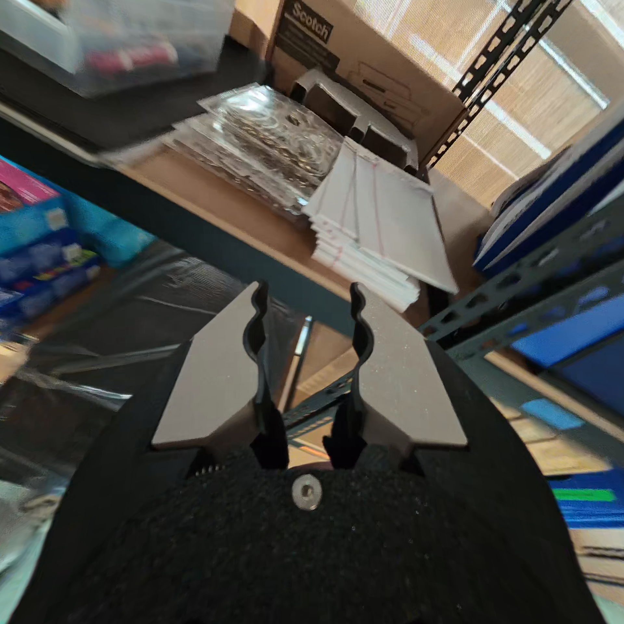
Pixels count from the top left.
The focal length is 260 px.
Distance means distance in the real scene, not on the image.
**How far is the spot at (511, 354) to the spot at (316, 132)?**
382 mm

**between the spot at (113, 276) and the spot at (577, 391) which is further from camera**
the spot at (113, 276)

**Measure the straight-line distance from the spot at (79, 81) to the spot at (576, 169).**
514 mm

